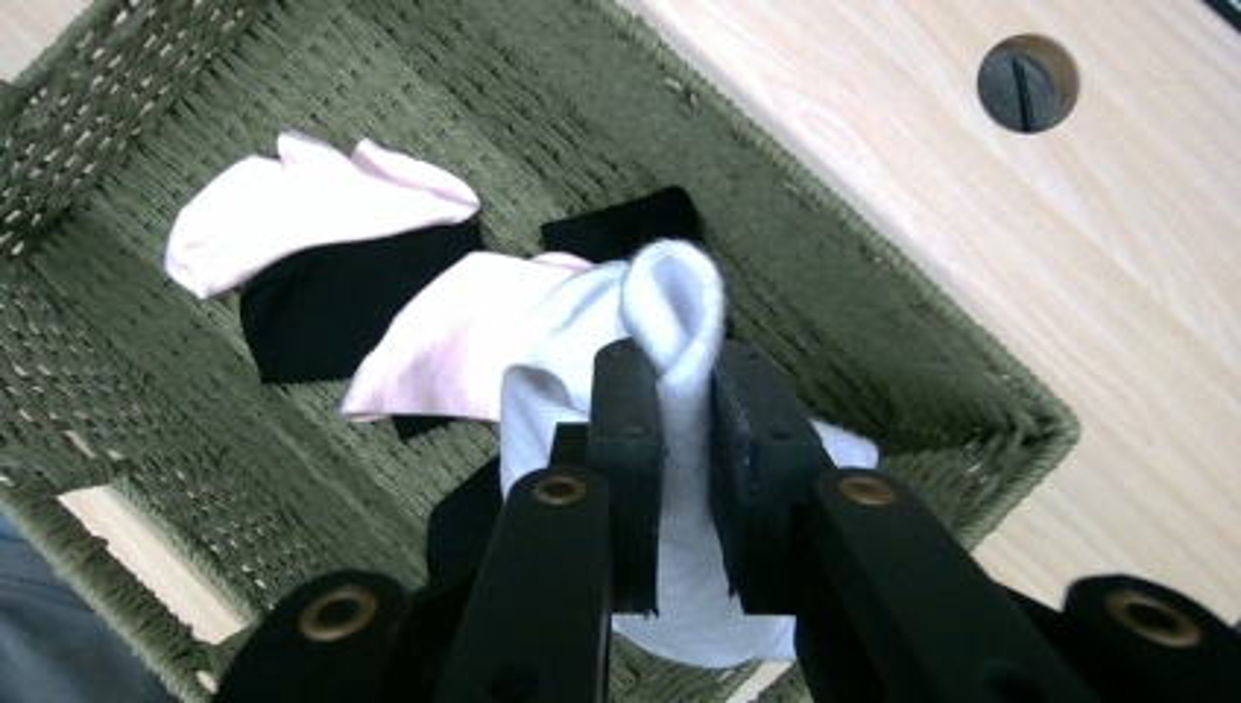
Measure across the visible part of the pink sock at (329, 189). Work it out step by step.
Real size ~ 13.0 cm
Edge pixels: (168, 238), (426, 161)
Apparent size = sqrt((426 - 168)**2 + (238 - 161)**2) = 269 px
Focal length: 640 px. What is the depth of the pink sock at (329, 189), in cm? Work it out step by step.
Distance from the camera = focal length * real size / apparent size = 640 * 13.0 / 269 = 30.9 cm
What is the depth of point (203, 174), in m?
0.32
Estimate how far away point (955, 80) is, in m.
0.31
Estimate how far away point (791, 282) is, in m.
0.28
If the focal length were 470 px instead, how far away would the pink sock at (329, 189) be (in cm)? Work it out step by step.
Distance from the camera = focal length * real size / apparent size = 470 * 13.0 / 269 = 22.7 cm
